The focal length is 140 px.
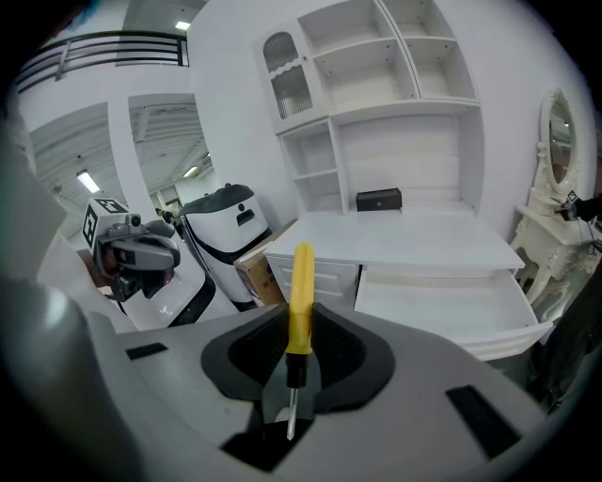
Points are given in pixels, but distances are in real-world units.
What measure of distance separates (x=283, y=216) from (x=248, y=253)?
56.1cm

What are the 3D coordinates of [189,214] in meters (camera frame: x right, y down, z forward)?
(-0.739, -0.154, 0.774)

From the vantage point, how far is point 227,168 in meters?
1.26

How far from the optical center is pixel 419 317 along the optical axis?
1.015ft

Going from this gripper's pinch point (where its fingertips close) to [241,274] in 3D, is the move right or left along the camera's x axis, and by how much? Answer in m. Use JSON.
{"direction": "left", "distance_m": 0.332}

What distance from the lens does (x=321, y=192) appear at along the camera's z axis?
3.092 ft

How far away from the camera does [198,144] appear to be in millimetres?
2916

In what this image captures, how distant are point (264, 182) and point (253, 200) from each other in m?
0.24

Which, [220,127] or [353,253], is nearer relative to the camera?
[353,253]

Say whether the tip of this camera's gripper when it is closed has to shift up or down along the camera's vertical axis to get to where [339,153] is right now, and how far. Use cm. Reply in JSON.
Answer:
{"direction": "up", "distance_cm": 44.9}

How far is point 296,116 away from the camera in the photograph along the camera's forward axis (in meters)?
0.54

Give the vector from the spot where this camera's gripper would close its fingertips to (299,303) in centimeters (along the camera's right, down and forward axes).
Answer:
(0.4, 0.0, 0.2)

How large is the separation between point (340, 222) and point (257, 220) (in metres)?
0.64

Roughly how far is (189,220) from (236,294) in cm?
61.9

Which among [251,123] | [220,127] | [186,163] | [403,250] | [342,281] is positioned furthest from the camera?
[186,163]

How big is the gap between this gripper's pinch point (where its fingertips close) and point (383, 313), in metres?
0.40

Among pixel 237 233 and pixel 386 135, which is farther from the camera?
pixel 237 233

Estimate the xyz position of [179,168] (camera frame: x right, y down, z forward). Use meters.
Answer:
(-4.442, -2.507, 3.819)

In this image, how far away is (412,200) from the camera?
702mm

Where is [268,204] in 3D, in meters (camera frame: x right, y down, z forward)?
(-0.314, -0.302, 1.253)

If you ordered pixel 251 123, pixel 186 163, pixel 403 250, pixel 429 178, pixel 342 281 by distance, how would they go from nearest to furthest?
pixel 403 250, pixel 342 281, pixel 429 178, pixel 251 123, pixel 186 163

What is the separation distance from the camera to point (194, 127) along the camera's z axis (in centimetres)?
203.6

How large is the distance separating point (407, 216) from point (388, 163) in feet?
1.09

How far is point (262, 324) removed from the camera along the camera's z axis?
7.4cm

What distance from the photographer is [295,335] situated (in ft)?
0.33

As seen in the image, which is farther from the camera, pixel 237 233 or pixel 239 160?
pixel 239 160

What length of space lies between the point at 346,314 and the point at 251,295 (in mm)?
890
